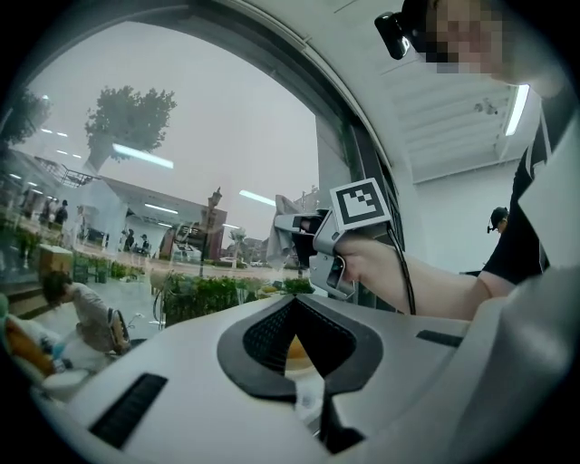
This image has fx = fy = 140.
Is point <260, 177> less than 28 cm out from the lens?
nope
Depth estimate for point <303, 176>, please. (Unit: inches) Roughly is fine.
That's 28 in.
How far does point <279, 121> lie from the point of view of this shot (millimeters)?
Its depth is about 642 mm.
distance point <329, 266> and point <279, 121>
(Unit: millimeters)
roughly 802 mm
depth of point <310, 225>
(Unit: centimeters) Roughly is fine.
I'd say 22 cm.
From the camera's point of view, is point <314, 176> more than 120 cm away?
nope
